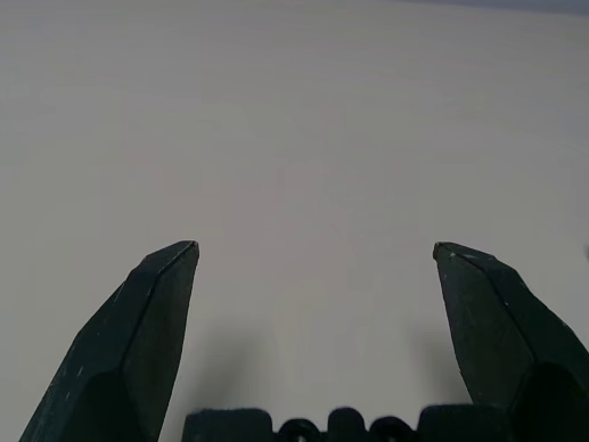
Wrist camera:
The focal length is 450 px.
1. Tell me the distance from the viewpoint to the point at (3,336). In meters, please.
0.154
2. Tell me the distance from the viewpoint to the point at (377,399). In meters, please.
0.150
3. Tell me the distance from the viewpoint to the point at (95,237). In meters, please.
0.206
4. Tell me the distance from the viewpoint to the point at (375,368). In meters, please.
0.160
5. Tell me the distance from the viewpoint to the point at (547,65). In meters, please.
0.503
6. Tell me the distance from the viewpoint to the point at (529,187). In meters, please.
0.282
